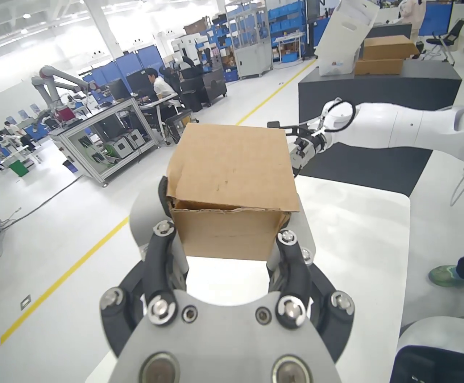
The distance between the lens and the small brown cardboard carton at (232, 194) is 9.8 centimetres.
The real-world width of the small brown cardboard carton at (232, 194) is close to 7.4 centimetres.
